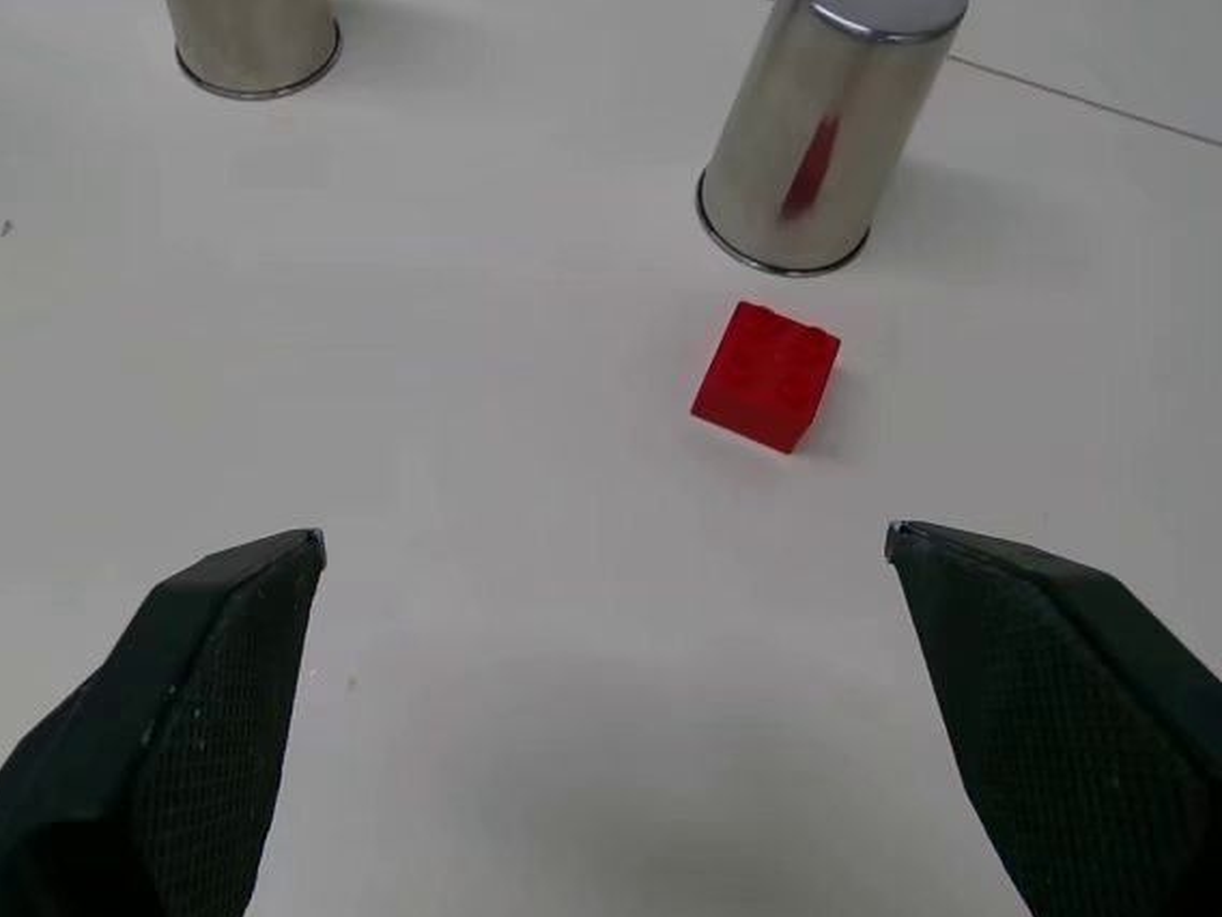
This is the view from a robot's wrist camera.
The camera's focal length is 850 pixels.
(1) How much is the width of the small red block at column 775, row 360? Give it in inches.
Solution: about 1.2in
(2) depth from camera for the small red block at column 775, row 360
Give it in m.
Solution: about 0.239m
